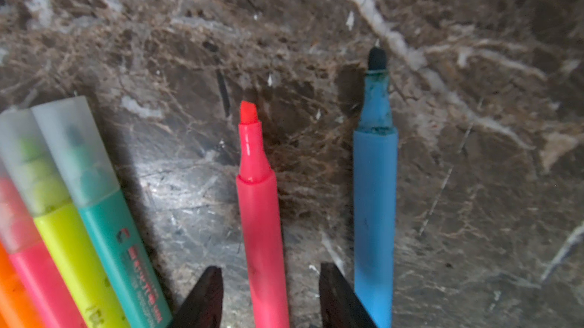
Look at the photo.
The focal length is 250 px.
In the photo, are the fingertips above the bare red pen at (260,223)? No.
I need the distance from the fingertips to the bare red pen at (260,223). Estimated at 0.9in.
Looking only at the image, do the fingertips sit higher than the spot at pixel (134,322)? Yes.
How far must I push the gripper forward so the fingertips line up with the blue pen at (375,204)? 0.4in ahead.
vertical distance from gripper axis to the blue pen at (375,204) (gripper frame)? It's 1.0in up.
